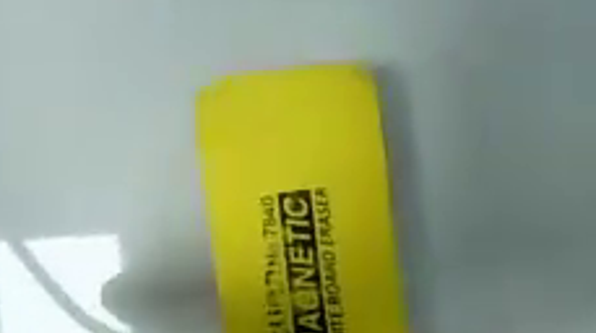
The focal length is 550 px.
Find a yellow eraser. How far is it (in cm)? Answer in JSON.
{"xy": [298, 186], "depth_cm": 14.1}
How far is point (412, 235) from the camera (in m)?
0.17
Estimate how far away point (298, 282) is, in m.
0.14
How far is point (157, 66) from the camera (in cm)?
17.1
